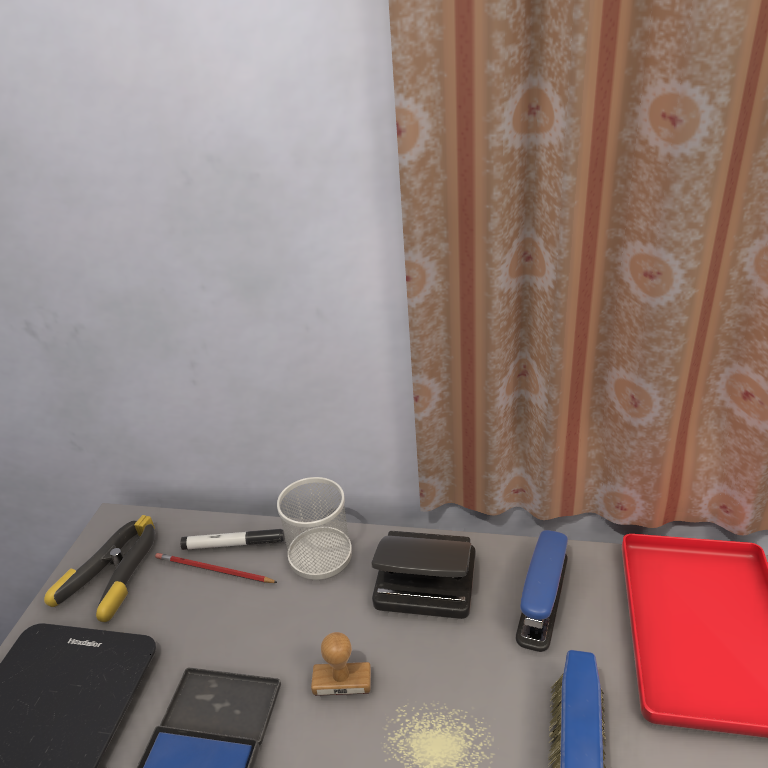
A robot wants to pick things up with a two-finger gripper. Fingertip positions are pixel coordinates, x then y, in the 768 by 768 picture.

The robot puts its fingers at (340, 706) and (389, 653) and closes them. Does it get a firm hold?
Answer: No

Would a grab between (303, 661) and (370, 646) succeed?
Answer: Yes

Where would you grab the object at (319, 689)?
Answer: [[303, 659], [374, 655]]

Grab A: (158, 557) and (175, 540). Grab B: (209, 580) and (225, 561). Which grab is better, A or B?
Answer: B

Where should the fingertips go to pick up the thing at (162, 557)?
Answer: [[205, 585], [223, 555]]

